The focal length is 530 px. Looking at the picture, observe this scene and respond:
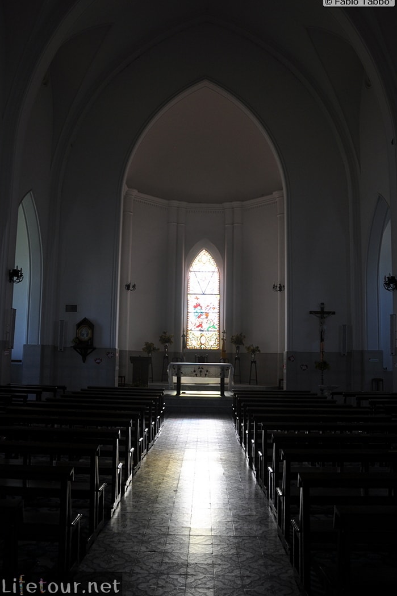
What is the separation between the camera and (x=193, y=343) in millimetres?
22710

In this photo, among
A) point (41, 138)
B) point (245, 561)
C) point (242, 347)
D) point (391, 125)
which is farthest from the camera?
point (242, 347)

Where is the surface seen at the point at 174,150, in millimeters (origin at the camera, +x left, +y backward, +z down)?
(986, -22077, -6063)

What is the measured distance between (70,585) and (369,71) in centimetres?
1192

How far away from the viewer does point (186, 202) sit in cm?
2329

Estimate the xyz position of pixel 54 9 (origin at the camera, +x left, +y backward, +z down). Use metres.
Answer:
(3.09, -11.50, -6.19)

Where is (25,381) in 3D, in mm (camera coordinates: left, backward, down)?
(4837, -14958, 2324)

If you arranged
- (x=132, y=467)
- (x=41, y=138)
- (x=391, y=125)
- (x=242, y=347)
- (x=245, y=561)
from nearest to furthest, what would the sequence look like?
(x=245, y=561) → (x=132, y=467) → (x=391, y=125) → (x=41, y=138) → (x=242, y=347)

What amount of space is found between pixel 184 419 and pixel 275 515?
8.02 metres

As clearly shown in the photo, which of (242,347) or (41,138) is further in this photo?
(242,347)

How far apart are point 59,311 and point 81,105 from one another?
6112 mm

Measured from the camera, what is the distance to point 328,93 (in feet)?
51.5

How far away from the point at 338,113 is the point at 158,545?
14337mm

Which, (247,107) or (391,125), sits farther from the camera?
(247,107)

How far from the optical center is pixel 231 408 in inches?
587

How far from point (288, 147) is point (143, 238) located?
8.09 metres

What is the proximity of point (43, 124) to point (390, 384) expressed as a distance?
12.6 meters

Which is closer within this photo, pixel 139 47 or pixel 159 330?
pixel 139 47

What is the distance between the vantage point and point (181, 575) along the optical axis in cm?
358

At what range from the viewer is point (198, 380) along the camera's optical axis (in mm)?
17321

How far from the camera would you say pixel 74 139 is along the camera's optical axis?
635 inches

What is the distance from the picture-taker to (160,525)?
4746mm

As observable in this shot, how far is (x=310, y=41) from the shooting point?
14704mm
